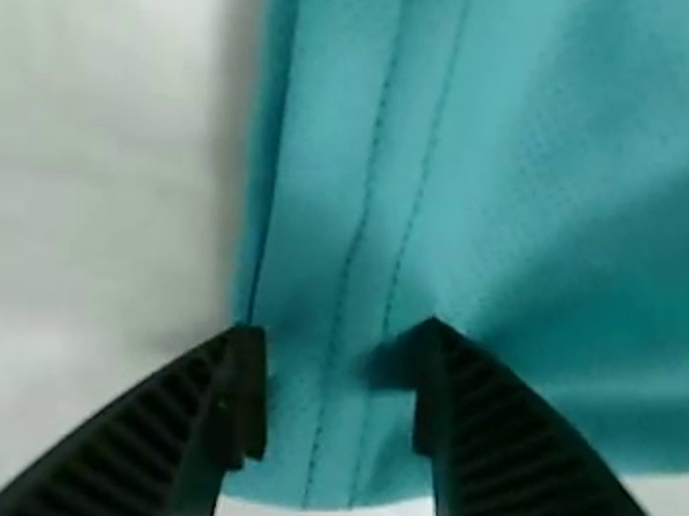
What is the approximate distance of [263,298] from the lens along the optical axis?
115 millimetres

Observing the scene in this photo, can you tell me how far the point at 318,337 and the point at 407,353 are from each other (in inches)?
0.49

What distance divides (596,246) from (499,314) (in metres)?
0.01

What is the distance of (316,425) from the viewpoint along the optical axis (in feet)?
0.41

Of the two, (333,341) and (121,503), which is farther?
(333,341)

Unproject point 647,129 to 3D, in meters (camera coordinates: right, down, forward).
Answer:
(0.036, -0.015, 0.105)

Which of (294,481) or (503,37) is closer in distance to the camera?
(503,37)

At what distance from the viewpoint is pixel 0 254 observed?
114 millimetres

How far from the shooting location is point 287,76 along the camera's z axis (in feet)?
0.34

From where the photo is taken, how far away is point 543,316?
11.8 centimetres

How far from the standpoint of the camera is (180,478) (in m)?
0.10

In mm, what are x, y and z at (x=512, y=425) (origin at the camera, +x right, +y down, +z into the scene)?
(19, 19, 103)

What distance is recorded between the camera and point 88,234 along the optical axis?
11.3 cm

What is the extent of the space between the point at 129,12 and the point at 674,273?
0.07 meters

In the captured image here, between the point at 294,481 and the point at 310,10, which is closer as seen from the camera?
the point at 310,10

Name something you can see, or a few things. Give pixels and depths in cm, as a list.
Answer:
- teal shirt [542, 115]: 10.5 cm

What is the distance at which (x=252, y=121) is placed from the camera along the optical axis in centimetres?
10.7

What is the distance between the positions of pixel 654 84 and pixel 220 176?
5.3cm
